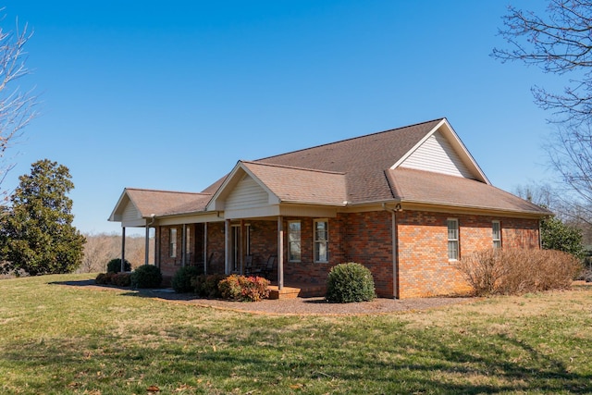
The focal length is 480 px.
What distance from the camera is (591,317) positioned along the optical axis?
10.9 metres

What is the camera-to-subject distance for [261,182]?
50.4 feet

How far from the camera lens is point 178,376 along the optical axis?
6.71m

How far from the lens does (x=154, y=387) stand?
628 centimetres

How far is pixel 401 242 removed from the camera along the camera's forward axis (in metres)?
15.5

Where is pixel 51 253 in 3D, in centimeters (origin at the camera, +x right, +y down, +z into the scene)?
(-1578, 358, 3069)

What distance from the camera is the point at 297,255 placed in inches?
722

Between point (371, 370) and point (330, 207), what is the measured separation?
9807 mm

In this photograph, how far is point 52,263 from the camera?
31.0 m

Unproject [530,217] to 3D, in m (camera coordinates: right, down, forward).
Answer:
(10.51, 0.91, 21.33)

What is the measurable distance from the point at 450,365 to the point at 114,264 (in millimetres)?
21572

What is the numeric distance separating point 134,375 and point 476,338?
6072mm

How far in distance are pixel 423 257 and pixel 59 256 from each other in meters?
25.2

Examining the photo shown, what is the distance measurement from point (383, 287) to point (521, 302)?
407 centimetres

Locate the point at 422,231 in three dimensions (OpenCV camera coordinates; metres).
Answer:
(4.28, 1.16, 16.14)

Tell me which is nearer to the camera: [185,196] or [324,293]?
[324,293]

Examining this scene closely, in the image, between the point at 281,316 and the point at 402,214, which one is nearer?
the point at 281,316

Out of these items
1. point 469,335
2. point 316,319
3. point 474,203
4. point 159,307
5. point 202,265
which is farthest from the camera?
point 202,265

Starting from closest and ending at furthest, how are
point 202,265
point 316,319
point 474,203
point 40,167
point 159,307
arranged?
point 316,319, point 159,307, point 474,203, point 202,265, point 40,167

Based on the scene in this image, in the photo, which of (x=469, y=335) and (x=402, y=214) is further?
(x=402, y=214)

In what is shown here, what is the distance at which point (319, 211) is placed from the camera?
639 inches

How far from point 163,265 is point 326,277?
1234 cm

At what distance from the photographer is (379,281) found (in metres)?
15.7
